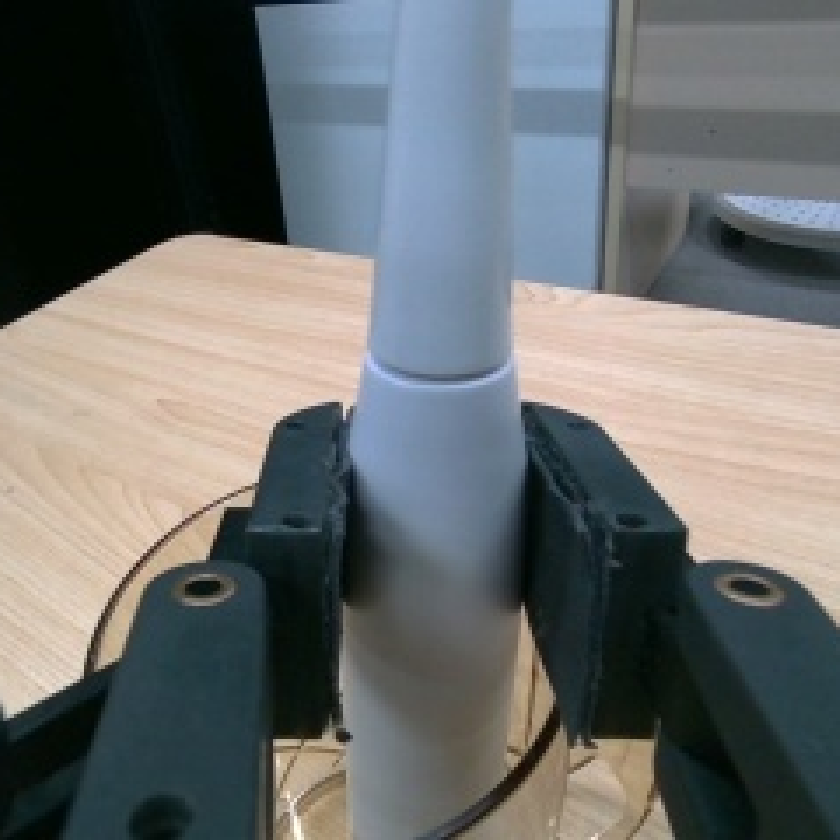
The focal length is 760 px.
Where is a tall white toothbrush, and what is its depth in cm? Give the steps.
Position in the image: (435, 446)
Edge pixels: (355, 417), (519, 422)
Span in pixels = √((519 − 355)² + (422 − 417)²) = 164 px
Physical span ≈ 1.9 cm
Distance = focal length × physical span / span in pixels = 760 × 1.9 / 164 = 8.8 cm
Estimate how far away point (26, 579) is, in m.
0.281
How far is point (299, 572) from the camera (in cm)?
7.5
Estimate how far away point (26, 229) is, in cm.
123.3
